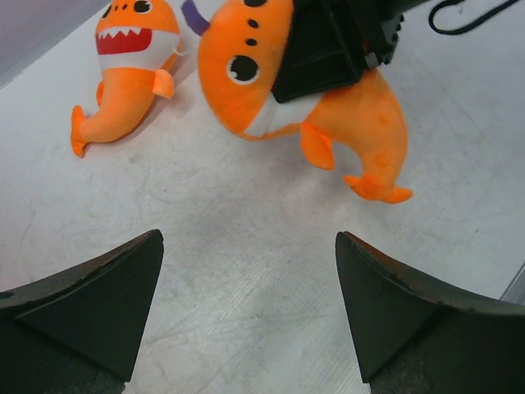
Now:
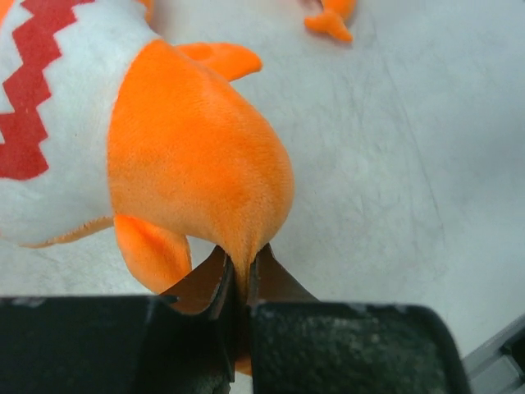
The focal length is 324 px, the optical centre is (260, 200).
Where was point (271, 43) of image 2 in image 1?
hidden
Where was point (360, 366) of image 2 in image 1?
on the gripper
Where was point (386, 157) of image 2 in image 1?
[412, 94]
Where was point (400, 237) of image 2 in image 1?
[451, 152]
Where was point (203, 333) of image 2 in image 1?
on the gripper
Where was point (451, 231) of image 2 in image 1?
[490, 134]
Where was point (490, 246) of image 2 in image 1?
out of view
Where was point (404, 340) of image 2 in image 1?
on the gripper
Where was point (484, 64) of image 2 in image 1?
out of view
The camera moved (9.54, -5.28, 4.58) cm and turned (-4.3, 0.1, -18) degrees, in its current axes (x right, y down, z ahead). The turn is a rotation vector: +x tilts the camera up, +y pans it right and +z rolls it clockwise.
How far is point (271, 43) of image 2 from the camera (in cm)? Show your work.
Match in image 1: hidden, so can't triangulate
Estimated depth ≈ 41.4 cm
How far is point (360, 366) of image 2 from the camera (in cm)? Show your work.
Match in image 1: it moves with the camera, so can't triangulate
Estimated depth ≈ 2.9 cm
